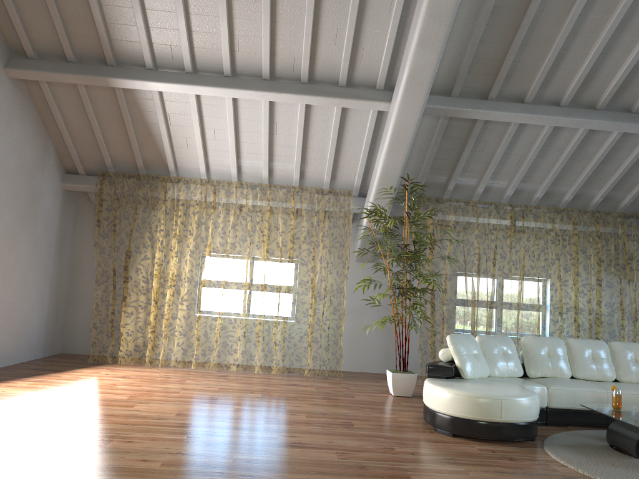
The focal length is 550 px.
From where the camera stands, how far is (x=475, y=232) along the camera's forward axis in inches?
510

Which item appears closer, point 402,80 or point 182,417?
point 182,417

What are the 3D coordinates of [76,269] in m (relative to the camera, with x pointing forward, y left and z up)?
(8.20, 3.60, -0.44)

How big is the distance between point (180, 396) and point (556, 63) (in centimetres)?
520

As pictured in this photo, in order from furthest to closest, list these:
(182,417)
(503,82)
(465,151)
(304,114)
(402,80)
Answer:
(465,151), (304,114), (503,82), (402,80), (182,417)

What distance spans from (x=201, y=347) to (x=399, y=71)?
10.7m

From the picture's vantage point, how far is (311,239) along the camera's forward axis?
14585 millimetres

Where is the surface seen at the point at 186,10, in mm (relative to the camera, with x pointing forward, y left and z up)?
(5557, 1338, 2297)

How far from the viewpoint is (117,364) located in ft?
23.9

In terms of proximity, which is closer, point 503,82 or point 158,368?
point 503,82

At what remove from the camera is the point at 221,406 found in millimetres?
5014

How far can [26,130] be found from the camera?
6541mm

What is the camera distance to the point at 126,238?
16.4m

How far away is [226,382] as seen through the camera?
21.0 ft

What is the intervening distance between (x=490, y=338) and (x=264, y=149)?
11.8ft

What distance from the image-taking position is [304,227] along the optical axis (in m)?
14.6

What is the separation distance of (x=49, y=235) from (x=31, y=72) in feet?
7.58

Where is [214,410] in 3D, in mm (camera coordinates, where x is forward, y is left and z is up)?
(4806, 913, -1488)

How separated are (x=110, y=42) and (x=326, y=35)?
91.0 inches

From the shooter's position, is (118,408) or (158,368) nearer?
(118,408)

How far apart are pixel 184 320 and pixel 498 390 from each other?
12009 millimetres

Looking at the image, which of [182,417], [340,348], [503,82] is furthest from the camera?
[340,348]

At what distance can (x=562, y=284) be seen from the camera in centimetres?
1259
